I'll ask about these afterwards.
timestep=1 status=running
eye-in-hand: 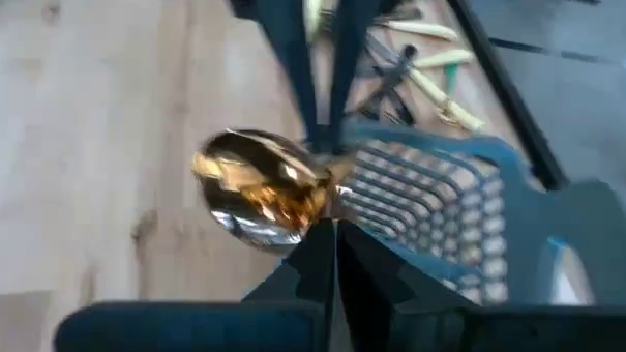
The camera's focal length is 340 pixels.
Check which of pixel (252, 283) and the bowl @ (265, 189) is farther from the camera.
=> Pixel (252, 283)
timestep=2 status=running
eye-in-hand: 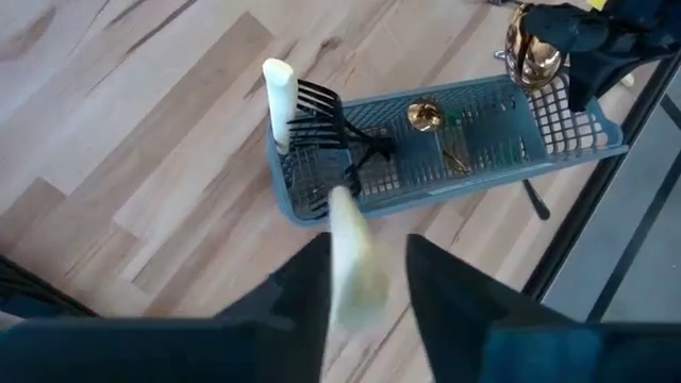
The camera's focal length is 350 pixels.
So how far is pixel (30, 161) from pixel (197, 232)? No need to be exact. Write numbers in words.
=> Seventeen centimetres
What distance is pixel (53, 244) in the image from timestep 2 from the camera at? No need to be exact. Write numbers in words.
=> Thirty-four centimetres
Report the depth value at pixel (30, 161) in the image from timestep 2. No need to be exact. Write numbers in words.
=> Thirty-three centimetres
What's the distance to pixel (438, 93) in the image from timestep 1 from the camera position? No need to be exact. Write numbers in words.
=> Forty-four centimetres
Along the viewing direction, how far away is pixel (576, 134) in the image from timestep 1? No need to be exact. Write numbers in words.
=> One hundred seventy-nine centimetres
